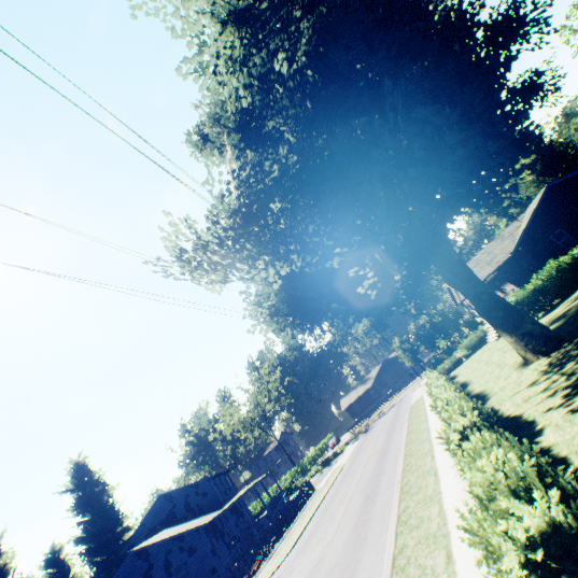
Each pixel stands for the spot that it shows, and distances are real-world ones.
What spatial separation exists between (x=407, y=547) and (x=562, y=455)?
190 inches

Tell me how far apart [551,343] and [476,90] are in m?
11.4

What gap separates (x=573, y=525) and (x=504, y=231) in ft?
114

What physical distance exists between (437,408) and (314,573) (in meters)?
9.20

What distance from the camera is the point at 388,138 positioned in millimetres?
9494

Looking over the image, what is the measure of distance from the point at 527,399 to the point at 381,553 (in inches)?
296

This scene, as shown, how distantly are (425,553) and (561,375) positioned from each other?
8170 millimetres

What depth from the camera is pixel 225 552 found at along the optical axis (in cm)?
3312

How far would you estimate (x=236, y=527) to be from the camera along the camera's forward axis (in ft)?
130

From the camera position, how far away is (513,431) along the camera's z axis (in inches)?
457

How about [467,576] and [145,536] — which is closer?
[467,576]

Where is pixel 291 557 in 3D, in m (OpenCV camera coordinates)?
(0.10, 14.75, 19.72)

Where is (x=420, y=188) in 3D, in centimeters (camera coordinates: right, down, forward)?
(421, -326, 1100)

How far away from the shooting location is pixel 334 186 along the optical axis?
1132 cm

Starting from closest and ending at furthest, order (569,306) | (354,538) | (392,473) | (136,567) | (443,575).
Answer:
(443,575) → (354,538) → (392,473) → (569,306) → (136,567)

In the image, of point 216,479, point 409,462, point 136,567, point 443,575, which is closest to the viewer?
point 443,575

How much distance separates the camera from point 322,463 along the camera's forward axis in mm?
51870

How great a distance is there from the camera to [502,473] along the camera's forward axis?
6407mm

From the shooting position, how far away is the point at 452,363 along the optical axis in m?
36.0

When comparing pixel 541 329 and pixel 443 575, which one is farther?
pixel 541 329

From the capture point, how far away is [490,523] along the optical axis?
5.42 metres

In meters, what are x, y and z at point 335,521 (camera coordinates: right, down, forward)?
(2.47, 12.43, 19.12)

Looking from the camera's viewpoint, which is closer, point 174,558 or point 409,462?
point 409,462
